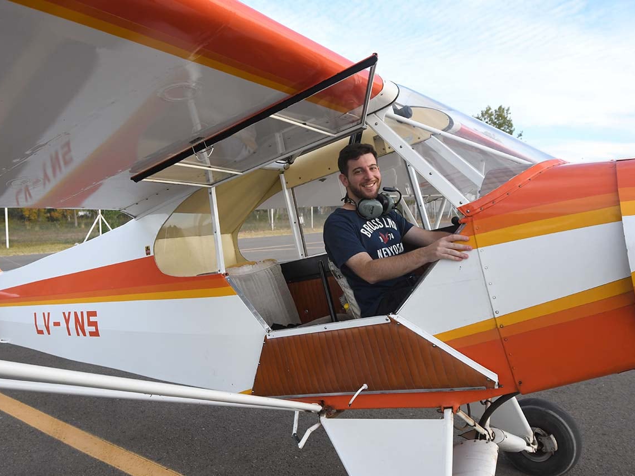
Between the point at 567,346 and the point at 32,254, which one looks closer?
the point at 567,346

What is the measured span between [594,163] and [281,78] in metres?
1.30

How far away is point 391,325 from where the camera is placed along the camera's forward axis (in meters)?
1.91

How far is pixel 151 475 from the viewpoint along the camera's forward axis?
268cm

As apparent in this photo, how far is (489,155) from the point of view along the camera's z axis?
6.76 feet

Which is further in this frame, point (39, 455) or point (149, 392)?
point (39, 455)

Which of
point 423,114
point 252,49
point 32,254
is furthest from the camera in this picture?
point 32,254

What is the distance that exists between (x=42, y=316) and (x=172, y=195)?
1872 mm

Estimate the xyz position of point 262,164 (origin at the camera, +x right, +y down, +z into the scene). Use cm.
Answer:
(-33, -44, 257)

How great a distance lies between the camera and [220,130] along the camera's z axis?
6.77 feet

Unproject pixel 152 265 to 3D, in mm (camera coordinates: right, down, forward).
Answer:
(-1130, 190, 2928)

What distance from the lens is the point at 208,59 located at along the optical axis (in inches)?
56.8

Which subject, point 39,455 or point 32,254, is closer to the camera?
point 39,455

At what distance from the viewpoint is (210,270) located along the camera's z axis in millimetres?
2677

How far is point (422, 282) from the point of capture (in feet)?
6.07

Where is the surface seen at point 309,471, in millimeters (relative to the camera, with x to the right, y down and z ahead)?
(-52, 1416, 2617)

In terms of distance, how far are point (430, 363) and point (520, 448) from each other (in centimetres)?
88

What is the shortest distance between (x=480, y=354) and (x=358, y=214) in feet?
2.80

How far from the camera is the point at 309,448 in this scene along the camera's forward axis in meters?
2.91

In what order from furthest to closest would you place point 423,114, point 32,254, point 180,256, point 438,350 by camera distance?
point 32,254, point 180,256, point 423,114, point 438,350

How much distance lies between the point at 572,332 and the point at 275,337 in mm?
1365

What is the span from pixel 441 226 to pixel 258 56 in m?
1.84

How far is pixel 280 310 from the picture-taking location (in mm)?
2917
